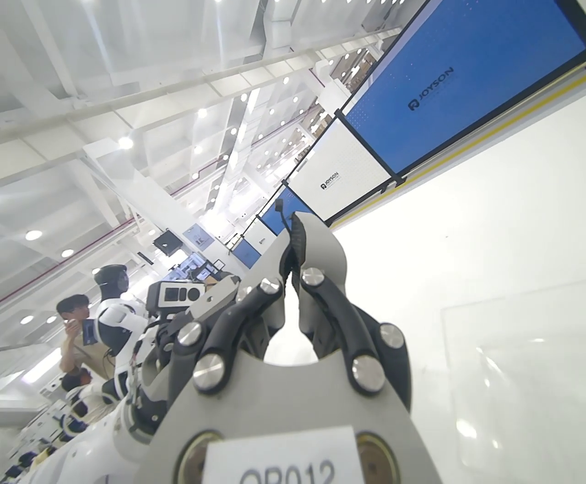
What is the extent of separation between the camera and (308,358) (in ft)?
1.066

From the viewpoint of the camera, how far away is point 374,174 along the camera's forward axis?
245.4cm

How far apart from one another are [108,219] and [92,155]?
3.027 metres

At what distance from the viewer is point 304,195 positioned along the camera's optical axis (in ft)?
10.327

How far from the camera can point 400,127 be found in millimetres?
2036

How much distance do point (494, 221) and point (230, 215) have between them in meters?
9.071

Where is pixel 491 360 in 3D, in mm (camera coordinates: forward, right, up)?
(156, 147, -96)

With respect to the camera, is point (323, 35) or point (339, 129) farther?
point (323, 35)

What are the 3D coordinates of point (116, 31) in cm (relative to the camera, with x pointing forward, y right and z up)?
(443.3, -398.9, 441.8)

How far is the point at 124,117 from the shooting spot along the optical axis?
204.58 inches

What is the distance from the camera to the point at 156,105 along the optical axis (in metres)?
5.588

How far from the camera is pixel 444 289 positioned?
232mm

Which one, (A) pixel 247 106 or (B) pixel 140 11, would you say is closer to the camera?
(B) pixel 140 11

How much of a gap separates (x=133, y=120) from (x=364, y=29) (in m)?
10.234

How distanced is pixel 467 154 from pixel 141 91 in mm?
7618

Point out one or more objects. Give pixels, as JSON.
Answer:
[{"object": "zip tie", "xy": [279, 206]}]

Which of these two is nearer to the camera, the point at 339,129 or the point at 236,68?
the point at 339,129

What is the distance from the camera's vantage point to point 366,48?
29.742ft
